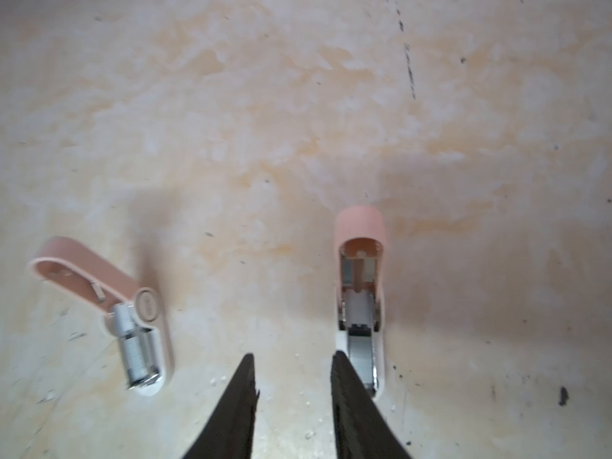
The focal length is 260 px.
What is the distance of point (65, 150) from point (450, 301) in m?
0.34

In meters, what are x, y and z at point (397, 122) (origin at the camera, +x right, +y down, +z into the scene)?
(0.064, -0.070, 0.183)

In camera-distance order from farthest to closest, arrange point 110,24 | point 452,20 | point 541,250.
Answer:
1. point 110,24
2. point 452,20
3. point 541,250

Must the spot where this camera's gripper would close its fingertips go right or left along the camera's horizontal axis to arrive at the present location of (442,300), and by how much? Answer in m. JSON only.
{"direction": "right", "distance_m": 0.088}

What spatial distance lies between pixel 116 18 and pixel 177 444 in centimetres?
35.6

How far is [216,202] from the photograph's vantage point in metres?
0.19

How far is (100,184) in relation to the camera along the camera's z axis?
0.21 meters

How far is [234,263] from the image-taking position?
18.4cm

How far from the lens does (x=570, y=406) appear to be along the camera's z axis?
0.14 meters

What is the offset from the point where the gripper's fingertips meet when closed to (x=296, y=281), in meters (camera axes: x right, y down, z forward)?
(0.000, -0.016, 0.081)

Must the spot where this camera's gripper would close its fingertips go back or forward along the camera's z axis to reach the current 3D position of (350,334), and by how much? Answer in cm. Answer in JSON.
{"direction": "forward", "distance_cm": 5.3}

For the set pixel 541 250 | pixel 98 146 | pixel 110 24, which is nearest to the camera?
pixel 541 250

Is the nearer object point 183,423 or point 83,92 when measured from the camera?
point 183,423

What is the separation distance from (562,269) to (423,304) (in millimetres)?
78

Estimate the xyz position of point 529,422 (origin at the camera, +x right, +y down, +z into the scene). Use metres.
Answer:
(0.119, 0.097, 0.146)

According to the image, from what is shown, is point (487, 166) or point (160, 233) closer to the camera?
point (487, 166)

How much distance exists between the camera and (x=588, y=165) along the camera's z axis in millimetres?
162

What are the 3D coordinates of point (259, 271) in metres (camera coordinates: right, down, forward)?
(-0.033, 0.027, 0.180)

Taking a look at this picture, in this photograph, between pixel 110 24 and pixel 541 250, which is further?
pixel 110 24

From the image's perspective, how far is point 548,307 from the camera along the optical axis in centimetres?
15.3

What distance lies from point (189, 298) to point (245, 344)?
5.3 centimetres

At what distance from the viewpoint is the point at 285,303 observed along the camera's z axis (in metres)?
0.17

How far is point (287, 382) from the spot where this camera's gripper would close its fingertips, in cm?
8.3

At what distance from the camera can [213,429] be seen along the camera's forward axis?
6.2 centimetres

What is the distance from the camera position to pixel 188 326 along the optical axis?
18.2 centimetres

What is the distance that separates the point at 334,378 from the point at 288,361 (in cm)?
9.5

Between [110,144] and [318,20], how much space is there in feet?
0.67
